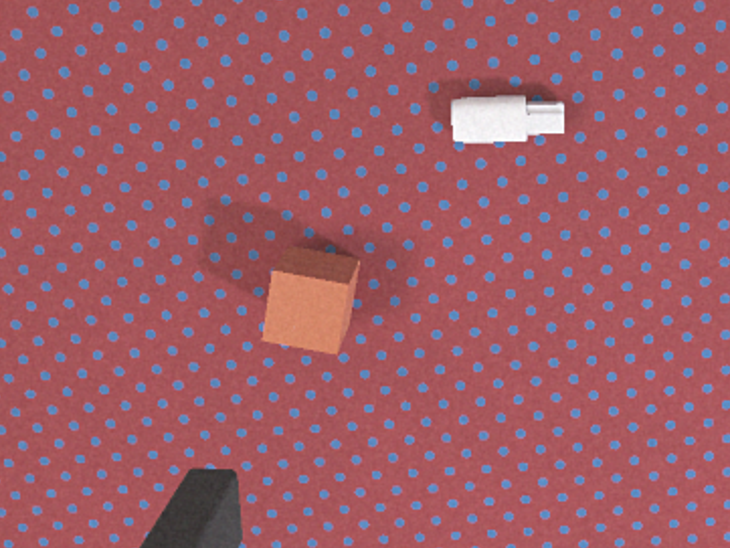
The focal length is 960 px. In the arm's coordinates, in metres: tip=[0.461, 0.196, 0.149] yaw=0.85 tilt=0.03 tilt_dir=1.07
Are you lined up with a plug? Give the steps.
Plug: pixel (504, 118)
Going straight down, the gripper lands at: (522, 154)
Gap right in the picture ≈ -0.007 m
Gap up in the picture ≈ 0.017 m
Picture right, in the arm's axes = (cos(yaw), sin(yaw)) = (cos(0.85), sin(0.85)) = (0.660, 0.751)
Picture up, in the arm's axes = (-sin(yaw), cos(yaw)) = (-0.751, 0.660)
Move = gap right · picture right + gap up · picture up = -0.007 · (0.660, 0.751) + 0.017 · (-0.751, 0.660) = (-0.017, 0.006) m
Target = tip + move = (0.461, 0.196) + (-0.017, 0.006) = (0.444, 0.202) m
Length of the move = √((-0.017)² + 0.006²) = 0.018 m
Lined up (within 0.02 m)? 0.018 < 0.02, so yes
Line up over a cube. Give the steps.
Cube: pixel (310, 300)
Going straight down, the gripper lands at: (522, 154)
Gap right in the picture ≈ -0.083 m
Gap up in the picture ≈ -0.052 m
Picture right, in the arm's axes = (cos(yaw), sin(yaw)) = (cos(0.85), sin(0.85)) = (0.660, 0.751)
Picture up, in the arm's axes = (-sin(yaw), cos(yaw)) = (-0.751, 0.660)
Move = gap right · picture right + gap up · picture up = -0.083 · (0.660, 0.751) + (-0.052) · (-0.751, 0.660) = (-0.016, -0.097) m
Target = tip + move = (0.461, 0.196) + (-0.016, -0.097) = (0.445, 0.099) m
Length of the move = √((-0.016)² + (-0.097)²) = 0.098 m
Lined up before moving (within 0.02 m)? 0.098 ≥ 0.02, so no
